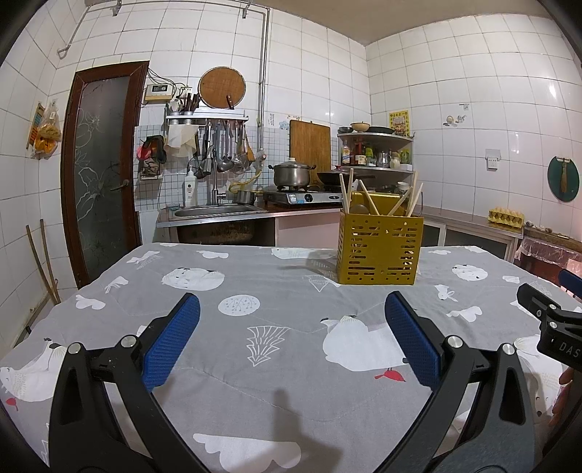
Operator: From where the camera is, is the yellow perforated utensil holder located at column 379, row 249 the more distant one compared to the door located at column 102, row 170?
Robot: nope
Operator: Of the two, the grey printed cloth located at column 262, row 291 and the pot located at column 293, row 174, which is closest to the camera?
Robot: grey printed cloth
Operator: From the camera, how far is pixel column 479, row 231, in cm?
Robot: 98.6
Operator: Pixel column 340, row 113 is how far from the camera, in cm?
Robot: 200.4
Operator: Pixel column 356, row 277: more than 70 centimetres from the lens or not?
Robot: nope
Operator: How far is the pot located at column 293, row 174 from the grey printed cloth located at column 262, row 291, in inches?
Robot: 46.0
